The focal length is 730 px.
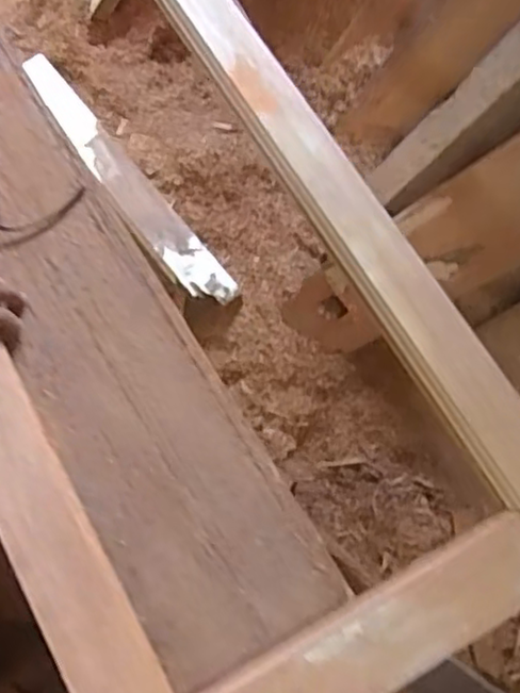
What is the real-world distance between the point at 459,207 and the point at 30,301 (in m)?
0.57

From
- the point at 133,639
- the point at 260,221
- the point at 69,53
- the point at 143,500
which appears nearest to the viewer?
the point at 133,639

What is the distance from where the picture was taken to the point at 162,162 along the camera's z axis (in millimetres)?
1320

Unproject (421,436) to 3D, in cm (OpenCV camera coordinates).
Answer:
(24.0, 13.5, 115.0)

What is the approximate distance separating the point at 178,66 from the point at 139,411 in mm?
932

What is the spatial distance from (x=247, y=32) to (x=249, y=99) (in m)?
0.09

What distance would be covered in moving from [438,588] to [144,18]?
117.5 centimetres

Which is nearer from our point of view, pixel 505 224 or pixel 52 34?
pixel 505 224

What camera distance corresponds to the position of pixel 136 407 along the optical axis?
693 mm

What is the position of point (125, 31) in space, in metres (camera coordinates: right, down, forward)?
(-0.266, -0.622, 1.397)

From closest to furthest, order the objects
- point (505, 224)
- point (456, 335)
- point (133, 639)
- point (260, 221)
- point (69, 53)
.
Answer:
point (133, 639) < point (456, 335) < point (505, 224) < point (260, 221) < point (69, 53)

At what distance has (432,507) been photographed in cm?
114.7

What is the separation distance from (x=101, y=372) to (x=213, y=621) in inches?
9.71

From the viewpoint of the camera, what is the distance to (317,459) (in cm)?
117.5

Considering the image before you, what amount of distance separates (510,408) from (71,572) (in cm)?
43.5

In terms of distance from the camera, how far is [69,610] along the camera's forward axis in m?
0.60

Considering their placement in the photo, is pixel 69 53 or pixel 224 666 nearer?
pixel 224 666

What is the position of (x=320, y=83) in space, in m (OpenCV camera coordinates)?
(0.103, -0.464, 1.289)

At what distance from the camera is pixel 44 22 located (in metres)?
1.43

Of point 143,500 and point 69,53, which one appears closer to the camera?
point 143,500

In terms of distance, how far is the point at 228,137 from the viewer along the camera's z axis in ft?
4.22

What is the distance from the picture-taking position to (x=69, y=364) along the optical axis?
696mm

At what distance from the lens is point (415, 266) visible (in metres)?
0.75
